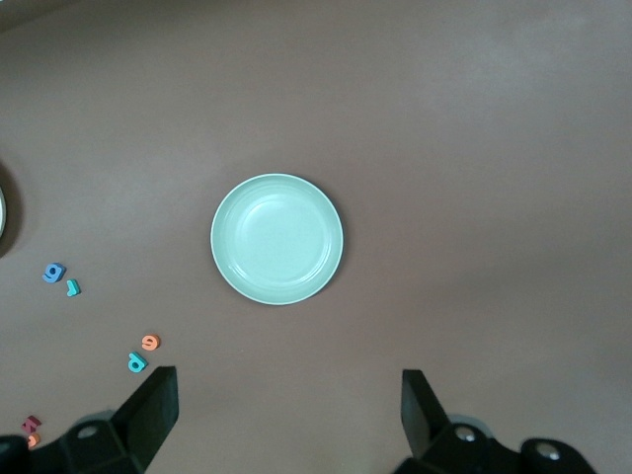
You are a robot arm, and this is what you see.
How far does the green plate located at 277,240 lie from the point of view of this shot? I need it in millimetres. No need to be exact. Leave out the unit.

595

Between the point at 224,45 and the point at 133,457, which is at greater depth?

point at 224,45

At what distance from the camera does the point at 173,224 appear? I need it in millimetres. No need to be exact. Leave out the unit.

603

